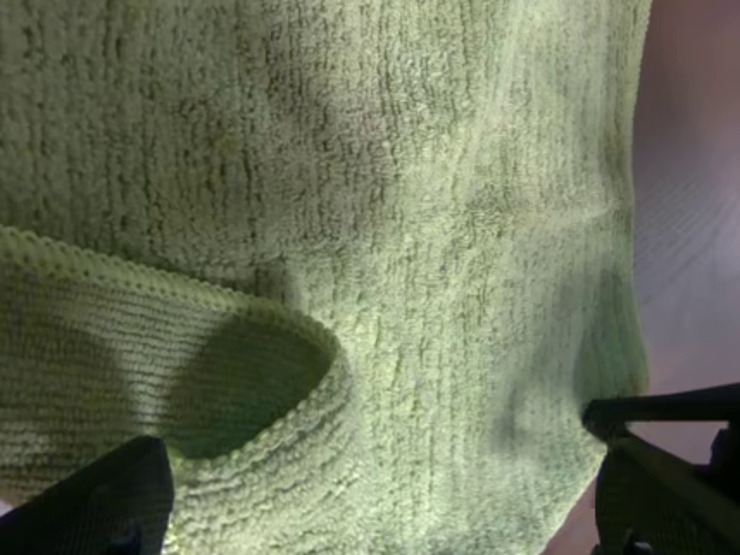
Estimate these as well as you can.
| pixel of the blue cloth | not in frame |
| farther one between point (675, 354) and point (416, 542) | point (675, 354) |
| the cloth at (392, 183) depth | 16 cm |
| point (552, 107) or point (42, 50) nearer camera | point (42, 50) |
